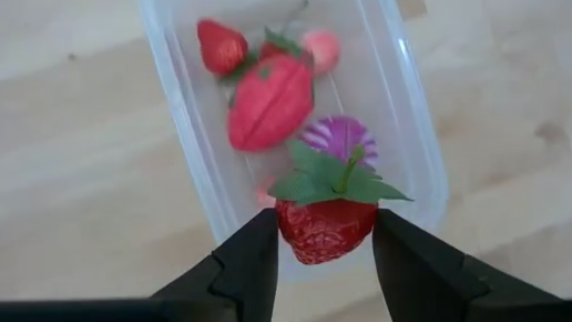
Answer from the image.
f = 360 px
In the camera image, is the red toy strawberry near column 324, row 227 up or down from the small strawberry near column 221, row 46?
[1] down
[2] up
[1]
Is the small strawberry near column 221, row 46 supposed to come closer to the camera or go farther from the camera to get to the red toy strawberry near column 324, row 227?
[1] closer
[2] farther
[1]
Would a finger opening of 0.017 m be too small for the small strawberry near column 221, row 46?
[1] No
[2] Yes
[2]
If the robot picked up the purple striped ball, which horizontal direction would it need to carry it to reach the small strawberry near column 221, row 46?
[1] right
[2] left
[2]
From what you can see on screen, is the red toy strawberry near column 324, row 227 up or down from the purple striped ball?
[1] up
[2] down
[2]
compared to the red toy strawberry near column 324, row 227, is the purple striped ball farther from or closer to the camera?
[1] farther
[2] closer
[1]
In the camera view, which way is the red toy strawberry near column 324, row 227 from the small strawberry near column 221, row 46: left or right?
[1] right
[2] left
[1]
